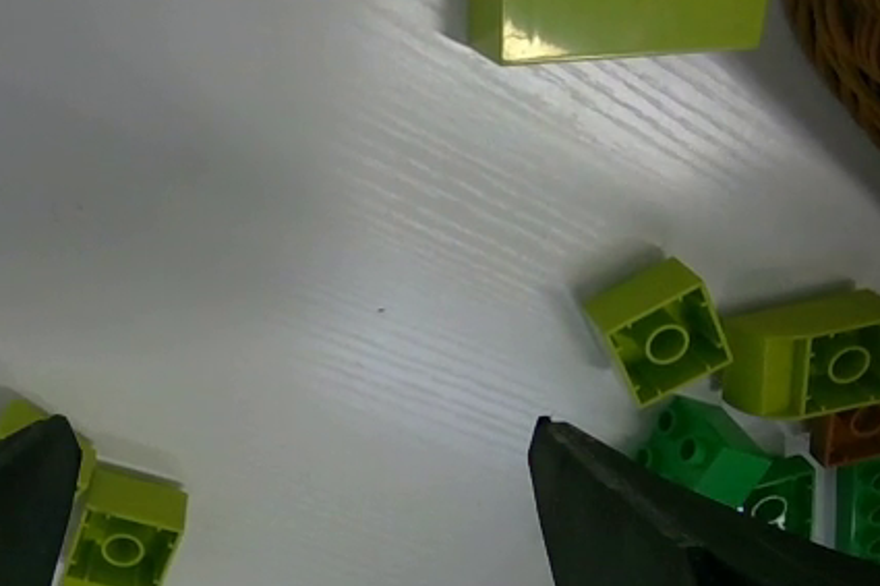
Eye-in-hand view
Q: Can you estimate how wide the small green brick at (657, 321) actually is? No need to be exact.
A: 3 centimetres
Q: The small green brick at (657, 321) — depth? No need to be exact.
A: 24 centimetres
